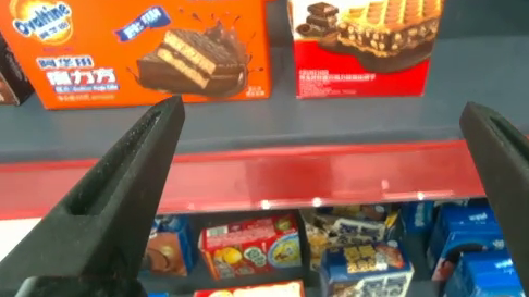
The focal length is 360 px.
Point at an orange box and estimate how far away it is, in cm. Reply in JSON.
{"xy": [133, 28], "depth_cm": 23.8}
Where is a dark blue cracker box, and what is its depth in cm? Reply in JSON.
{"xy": [365, 269], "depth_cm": 44.2}
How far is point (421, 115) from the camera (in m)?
0.261
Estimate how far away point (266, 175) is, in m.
0.246
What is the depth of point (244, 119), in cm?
26.4
